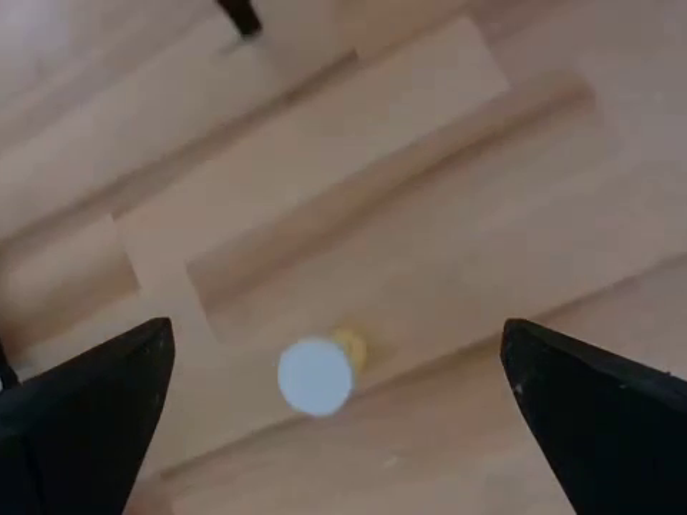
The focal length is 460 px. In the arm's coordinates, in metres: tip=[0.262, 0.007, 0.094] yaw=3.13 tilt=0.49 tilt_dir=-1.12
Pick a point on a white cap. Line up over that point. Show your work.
White cap: at (315, 366)
Where the gripper would land: (377, 322)
Error right in the image ≈ -0.017 m
Error up in the image ≈ -0.013 m
Image right, in the arm's axes = (cos(yaw), sin(yaw)) = (cos(3.13), sin(3.13)) = (-1.000, 0.012)
Image up, in the arm's axes = (-sin(yaw), cos(yaw)) = (-0.012, -1.000)
Move = error right * image right + error up * image up = -0.017 * (-1.000, 0.012) + (-0.013) * (-0.012, -1.000) = (0.017, 0.013) m
New position = tip + move = (0.262, 0.007) + (0.017, 0.013) = (0.279, 0.020) m
Distance to move = sqrt(0.017^2 + 0.013^2) = 0.021 m
Lined up before moving (within 0.02 m)? 0.021 >= 0.02, so no
